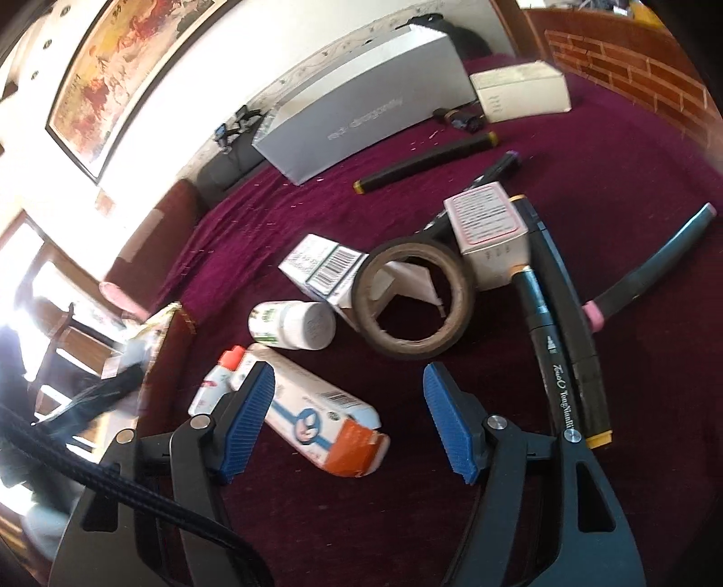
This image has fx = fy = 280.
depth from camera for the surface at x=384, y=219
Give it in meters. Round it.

0.22 meters

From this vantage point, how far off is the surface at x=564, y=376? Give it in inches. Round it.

3 inches

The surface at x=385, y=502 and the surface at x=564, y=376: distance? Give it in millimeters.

94 millimeters

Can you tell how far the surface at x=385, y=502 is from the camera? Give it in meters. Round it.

0.10 meters

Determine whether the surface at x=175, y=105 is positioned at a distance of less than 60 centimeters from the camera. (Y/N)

N

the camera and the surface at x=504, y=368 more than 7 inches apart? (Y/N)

N

